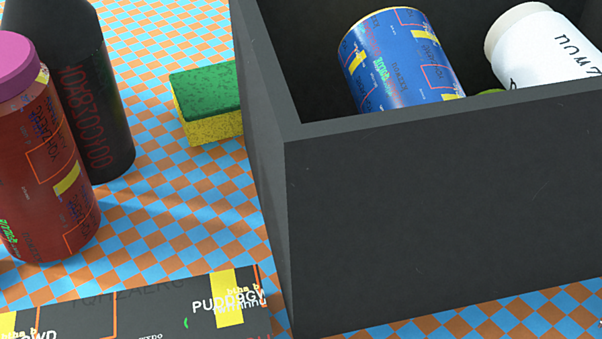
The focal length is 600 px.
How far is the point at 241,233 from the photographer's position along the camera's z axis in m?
0.450

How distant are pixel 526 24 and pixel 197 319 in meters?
0.301

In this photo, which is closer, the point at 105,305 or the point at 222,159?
the point at 105,305

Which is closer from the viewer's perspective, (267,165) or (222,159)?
(267,165)

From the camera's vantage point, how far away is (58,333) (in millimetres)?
358

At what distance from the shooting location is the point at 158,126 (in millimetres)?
544

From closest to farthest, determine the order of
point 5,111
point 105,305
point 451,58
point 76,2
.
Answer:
1. point 5,111
2. point 105,305
3. point 76,2
4. point 451,58

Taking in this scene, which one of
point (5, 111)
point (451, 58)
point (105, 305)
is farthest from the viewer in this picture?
point (451, 58)

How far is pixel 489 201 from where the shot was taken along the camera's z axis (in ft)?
1.077

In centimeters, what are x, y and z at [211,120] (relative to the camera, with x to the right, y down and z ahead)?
(-7.6, -4.1, 50.8)

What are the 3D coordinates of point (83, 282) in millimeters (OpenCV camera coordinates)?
(-152, 79, 421)

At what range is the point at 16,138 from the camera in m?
0.355

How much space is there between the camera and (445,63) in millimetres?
376

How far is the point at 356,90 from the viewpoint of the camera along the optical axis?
0.389 m

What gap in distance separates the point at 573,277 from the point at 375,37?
209 millimetres

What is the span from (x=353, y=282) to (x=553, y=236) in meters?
0.127

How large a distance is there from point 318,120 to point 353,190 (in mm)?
221

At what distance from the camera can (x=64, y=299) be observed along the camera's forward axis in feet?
1.348

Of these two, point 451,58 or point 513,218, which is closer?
point 513,218

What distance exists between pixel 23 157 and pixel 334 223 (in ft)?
0.644

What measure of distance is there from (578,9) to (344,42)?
226 mm

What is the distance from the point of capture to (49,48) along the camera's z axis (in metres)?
0.401

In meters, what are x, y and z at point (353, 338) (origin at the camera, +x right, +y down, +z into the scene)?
(0.034, 0.108, 0.385)
